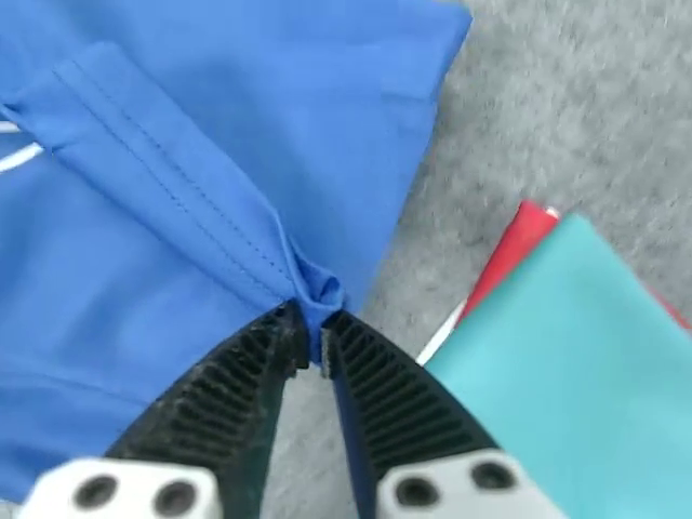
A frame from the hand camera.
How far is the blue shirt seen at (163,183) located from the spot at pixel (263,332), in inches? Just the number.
3
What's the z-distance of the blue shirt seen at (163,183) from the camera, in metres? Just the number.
0.16
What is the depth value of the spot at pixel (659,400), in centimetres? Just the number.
20
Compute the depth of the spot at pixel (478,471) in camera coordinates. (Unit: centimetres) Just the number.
8
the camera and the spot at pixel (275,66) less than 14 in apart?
Yes.
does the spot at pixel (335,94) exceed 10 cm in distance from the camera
Yes.
